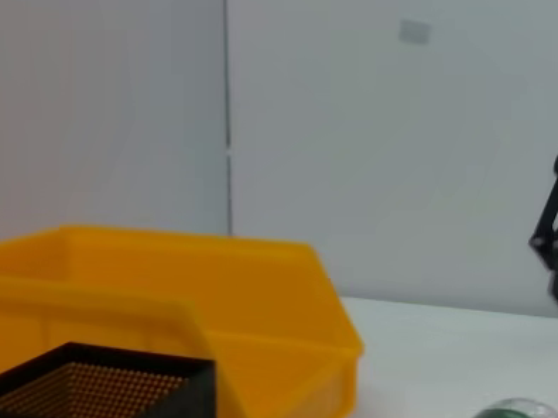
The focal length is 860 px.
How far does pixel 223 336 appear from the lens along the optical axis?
0.546m

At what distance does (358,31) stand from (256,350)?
41.2cm

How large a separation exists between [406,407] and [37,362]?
305mm

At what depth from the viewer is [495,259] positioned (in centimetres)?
82.2

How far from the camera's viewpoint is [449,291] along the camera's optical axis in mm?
843

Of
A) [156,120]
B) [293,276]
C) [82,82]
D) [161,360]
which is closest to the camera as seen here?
[161,360]

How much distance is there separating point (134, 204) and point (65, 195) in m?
0.092

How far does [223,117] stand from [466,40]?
0.868 ft

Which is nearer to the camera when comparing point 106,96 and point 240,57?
point 106,96

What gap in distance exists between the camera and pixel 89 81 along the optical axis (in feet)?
2.326

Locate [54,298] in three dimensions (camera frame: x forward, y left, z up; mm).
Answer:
(432, 110, -44)

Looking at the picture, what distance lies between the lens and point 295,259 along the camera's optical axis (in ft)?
1.695

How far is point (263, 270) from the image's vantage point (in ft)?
1.730

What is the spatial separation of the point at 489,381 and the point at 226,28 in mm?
458

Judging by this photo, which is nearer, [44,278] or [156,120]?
[44,278]

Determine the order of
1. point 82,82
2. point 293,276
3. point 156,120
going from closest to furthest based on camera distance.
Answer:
1. point 293,276
2. point 82,82
3. point 156,120

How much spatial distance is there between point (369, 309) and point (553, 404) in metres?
0.261

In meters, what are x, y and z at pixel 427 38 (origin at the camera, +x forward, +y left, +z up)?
(0.814, -0.142, 0.163)

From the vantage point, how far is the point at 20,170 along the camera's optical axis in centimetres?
64.4

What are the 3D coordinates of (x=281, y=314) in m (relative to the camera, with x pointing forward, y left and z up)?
(0.527, -0.002, -0.064)

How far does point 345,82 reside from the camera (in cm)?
85.2

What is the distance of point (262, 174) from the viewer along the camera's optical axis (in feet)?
2.968

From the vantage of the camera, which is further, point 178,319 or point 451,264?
point 451,264
